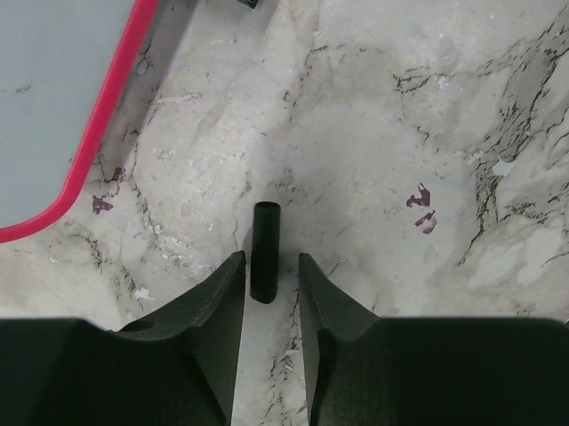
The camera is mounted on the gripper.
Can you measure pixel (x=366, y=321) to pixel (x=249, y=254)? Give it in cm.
Roughly 8.6 centimetres.
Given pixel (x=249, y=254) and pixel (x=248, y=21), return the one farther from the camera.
Pixel (x=249, y=254).
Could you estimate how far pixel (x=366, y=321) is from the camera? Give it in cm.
Roughly 7.7 centimetres.
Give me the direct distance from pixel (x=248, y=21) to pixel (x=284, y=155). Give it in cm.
Roughly 5.0 centimetres.
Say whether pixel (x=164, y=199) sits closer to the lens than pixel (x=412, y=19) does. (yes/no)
No.
